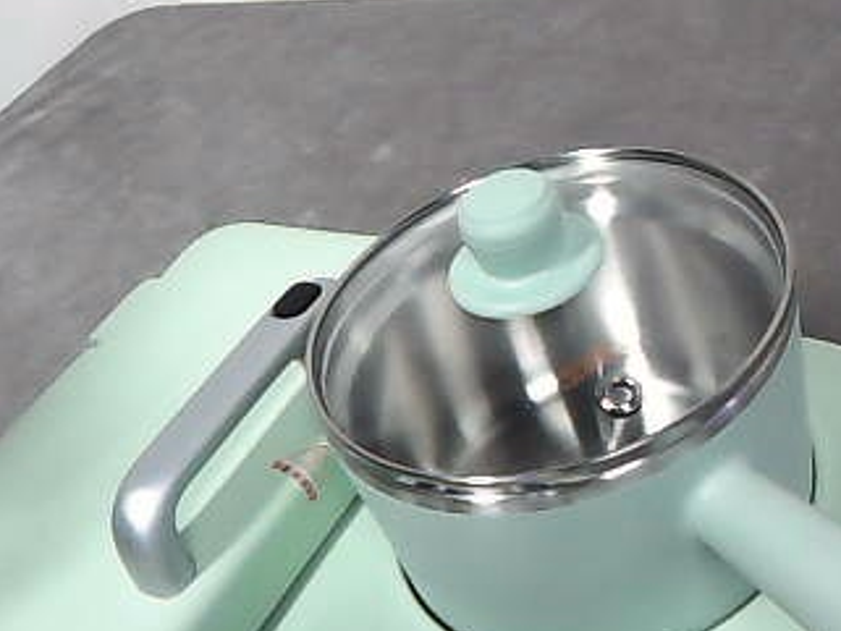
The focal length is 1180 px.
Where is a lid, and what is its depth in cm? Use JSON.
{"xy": [572, 318], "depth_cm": 36.9}
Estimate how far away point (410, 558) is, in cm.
39.0
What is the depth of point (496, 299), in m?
0.37
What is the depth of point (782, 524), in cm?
31.8
